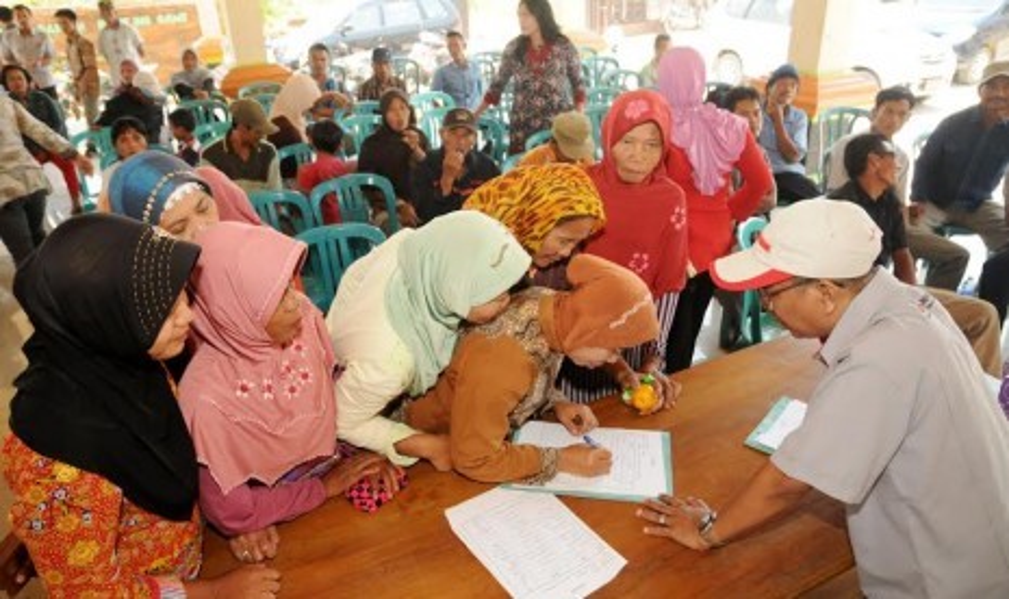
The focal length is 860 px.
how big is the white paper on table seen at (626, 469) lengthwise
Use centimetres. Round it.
~34cm
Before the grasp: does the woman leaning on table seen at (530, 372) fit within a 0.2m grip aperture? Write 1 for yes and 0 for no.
0
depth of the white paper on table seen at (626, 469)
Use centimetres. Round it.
~183cm
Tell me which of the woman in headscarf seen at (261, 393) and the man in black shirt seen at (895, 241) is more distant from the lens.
The man in black shirt
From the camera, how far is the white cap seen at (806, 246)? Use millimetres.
~1517mm
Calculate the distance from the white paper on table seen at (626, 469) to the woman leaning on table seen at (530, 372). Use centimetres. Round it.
~33cm
